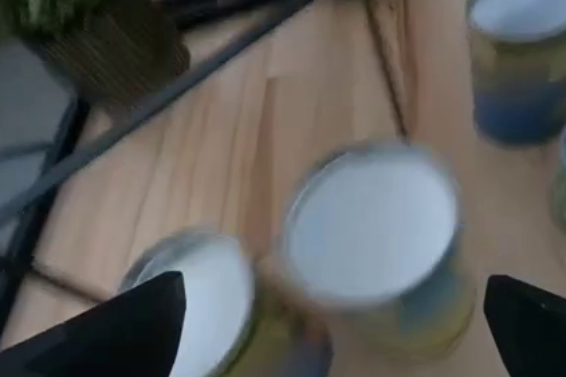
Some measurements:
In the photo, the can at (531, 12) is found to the right of the gripper.
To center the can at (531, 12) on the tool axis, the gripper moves 11.0 centimetres right and 8.2 centimetres up.
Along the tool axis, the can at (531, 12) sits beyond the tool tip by 15.9 centimetres.
